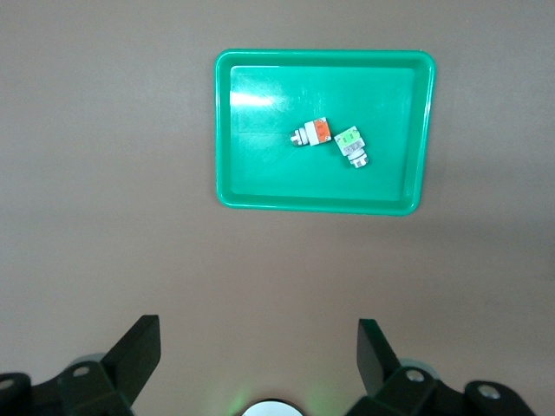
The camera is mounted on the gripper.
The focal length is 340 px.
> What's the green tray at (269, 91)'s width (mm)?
337 mm
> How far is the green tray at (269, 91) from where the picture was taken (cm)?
55 cm
